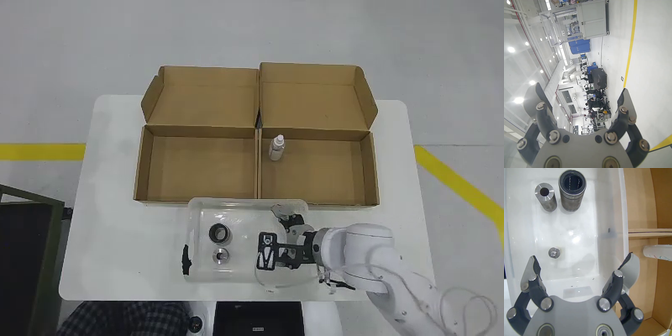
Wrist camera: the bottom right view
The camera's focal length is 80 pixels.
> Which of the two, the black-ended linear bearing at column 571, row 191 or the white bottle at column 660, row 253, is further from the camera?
The more distant is the white bottle.
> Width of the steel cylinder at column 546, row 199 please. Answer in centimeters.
Just about 3.5 cm.
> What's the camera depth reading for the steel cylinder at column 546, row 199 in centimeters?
Somewhere near 15.1 cm.
